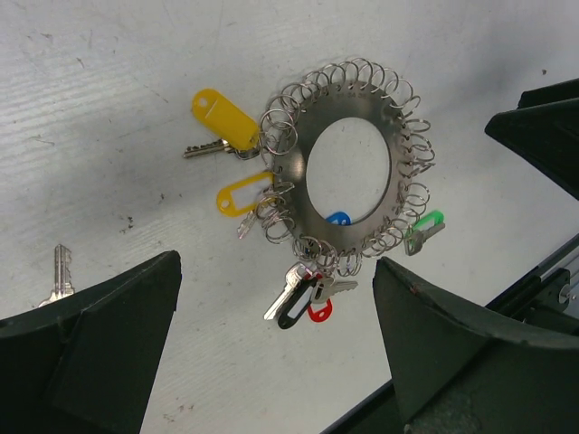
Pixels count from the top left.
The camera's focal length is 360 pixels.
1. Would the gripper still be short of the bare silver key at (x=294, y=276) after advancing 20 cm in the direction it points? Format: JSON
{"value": false}
